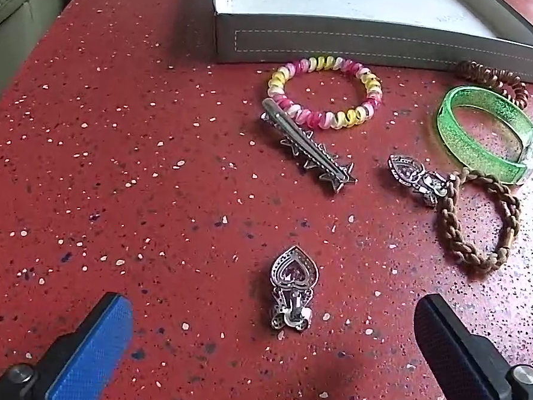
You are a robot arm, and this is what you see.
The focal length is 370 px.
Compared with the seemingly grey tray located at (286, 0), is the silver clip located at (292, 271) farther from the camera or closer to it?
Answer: closer
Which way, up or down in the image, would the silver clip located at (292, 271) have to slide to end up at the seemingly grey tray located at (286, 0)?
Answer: up
